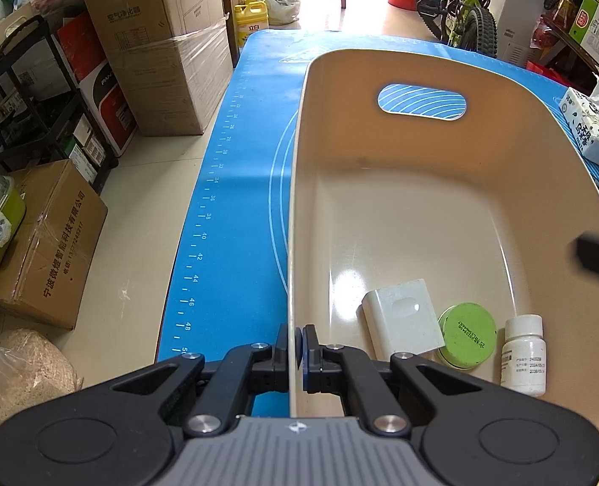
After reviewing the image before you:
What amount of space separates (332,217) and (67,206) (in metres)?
0.71

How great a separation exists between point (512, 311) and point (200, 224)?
27.4 centimetres

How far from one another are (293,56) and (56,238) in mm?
652

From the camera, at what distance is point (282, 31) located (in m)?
0.44

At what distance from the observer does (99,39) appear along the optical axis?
0.61m

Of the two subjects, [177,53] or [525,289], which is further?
[177,53]

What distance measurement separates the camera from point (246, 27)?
43.73 inches

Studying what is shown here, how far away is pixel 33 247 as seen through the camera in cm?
51.5

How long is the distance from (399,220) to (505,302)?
116mm

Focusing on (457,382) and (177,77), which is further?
(177,77)

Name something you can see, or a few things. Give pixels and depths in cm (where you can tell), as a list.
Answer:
- white pill bottle [525,354]: 17.1 cm
- beige plastic bin [425,158]: 27.5 cm
- white rectangular block [402,316]: 19.0 cm
- green round tin [468,333]: 19.4 cm
- black rack [40,98]
- blue mat [230,217]: 26.6 cm

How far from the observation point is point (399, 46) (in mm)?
418

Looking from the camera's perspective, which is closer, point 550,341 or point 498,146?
point 550,341

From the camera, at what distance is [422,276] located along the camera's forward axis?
0.23 meters

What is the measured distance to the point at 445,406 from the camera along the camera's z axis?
0.194 ft

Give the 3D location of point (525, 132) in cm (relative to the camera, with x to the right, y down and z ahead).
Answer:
(19.0, -9.5, 20.5)

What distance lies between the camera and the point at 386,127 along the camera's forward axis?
25.3 centimetres

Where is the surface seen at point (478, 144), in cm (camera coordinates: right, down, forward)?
(16.6, -9.3, 25.1)
